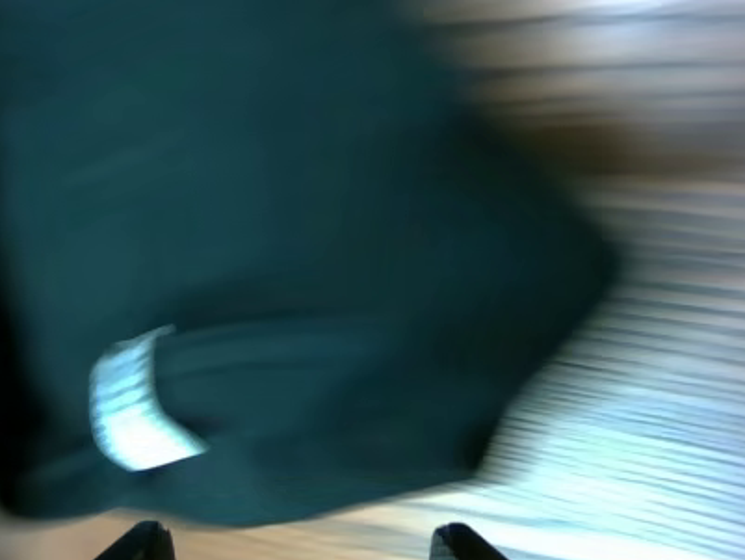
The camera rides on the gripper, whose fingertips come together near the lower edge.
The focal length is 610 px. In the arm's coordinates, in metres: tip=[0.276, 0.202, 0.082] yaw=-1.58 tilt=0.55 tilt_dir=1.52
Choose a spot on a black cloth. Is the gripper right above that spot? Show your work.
Black cloth: at (216, 168)
Spot straight below the gripper: (470, 351)
Offset right in the image: about -0.082 m
Offset up in the image: about 0.042 m
Image right, in the arm's axes = (cos(yaw), sin(yaw)) = (cos(-1.58), sin(-1.58)) = (-0.009, -1.000)
Image up, in the arm's axes = (-sin(yaw), cos(yaw)) = (1.000, -0.009)
Move = offset right * image right + offset up * image up = -0.082 * (-0.009, -1.000) + 0.042 * (1.000, -0.009) = (0.043, 0.082) m
Goal = tip + move = (0.276, 0.202) + (0.043, 0.082) = (0.319, 0.284) m
Distance to move = sqrt(0.043^2 + 0.082^2) = 0.093 m
Lined up (within 0.02 m)? 0.093 >= 0.02, so no
